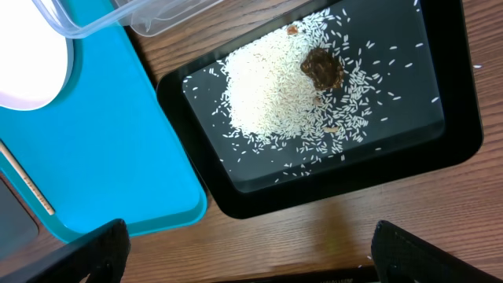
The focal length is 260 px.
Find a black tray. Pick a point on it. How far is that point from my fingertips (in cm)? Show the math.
Where the fingertips would meet: pixel (248, 234), depth ~ 9.5 cm
Black tray: pixel (430, 138), depth ~ 26.8 cm
Ahead = object depth - fingertip depth = 26.8 - 9.5 = 17.3 cm
Right of the fingertips ~ 19.2 cm
Down from the fingertips ~ -3.7 cm
Total distance = sqrt(ahead**2 + right**2 + down**2) = sqrt(17.3**2 + 19.2**2 + (-3.7)**2) = 26.1 cm
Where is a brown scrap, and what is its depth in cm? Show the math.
Pixel: (322, 67)
Opposite edges: (305, 58), (341, 85)
Span in pixels = sqrt((341 - 305)**2 + (85 - 58)**2) = 45 px
Real span ~ 4.4 cm
Distance = focal length * real span / span in pixels = 260 * 4.4 / 45 = 25.4 cm
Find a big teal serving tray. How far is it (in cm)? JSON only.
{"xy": [95, 146], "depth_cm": 35.1}
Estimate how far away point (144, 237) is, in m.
0.411
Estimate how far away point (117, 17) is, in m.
0.175
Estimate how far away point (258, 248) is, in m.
0.375
